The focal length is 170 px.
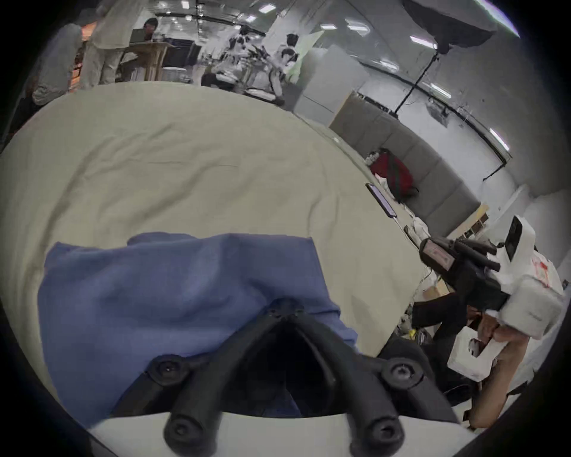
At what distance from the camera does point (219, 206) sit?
19.6 centimetres

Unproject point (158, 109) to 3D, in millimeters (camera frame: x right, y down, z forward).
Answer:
(-328, -309, 281)

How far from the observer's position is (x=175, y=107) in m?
0.32

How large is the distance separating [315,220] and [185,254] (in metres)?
0.21

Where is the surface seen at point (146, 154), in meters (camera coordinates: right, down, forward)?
(-0.211, -0.113, 0.183)

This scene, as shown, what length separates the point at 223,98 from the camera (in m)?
0.54

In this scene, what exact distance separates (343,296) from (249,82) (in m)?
4.11

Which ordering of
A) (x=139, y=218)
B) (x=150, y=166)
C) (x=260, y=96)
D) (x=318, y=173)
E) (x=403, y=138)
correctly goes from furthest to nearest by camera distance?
(x=260, y=96)
(x=403, y=138)
(x=318, y=173)
(x=150, y=166)
(x=139, y=218)

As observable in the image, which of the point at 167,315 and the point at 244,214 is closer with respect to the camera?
the point at 167,315

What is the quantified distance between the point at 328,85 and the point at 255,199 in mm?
3368

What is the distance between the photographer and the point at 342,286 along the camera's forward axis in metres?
0.21

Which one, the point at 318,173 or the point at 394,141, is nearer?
the point at 318,173

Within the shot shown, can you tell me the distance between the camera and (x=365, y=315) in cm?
19.6

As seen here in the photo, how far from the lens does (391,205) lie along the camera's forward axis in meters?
0.60

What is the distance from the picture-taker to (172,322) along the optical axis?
0.08 m

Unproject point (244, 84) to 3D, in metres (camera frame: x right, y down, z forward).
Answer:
(-0.900, -3.136, 2.734)

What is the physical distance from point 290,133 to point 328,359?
2.042 feet

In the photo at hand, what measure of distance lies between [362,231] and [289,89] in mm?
3689

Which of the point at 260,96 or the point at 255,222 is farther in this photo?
the point at 260,96

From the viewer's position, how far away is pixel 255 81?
260.9cm

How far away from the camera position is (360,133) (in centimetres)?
93.9

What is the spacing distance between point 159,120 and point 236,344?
1.389 feet

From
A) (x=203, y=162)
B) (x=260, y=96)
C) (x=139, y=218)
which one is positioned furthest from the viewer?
(x=260, y=96)
